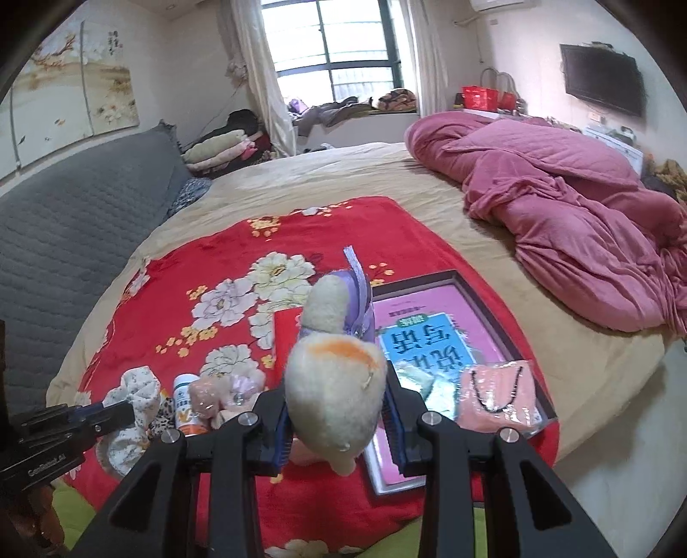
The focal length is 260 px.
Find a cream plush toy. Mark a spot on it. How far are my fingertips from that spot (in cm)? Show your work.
Where the fingertips would meet: at (343, 372), depth ≈ 12.9 cm
Cream plush toy: at (335, 374), depth ≈ 7.5 cm
Ahead = object depth - fingertip depth = 7.5 - 12.9 = -5.4 cm
Right of the fingertips ≈ -0.3 cm
Down from the fingertips ≈ -1.4 cm
Distance = √(ahead² + right² + down²) = √((-5.4)² + (-0.3)² + (-1.4)²) = 5.6 cm
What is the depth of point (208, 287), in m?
0.569
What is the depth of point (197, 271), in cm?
62.6
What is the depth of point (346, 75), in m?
2.560
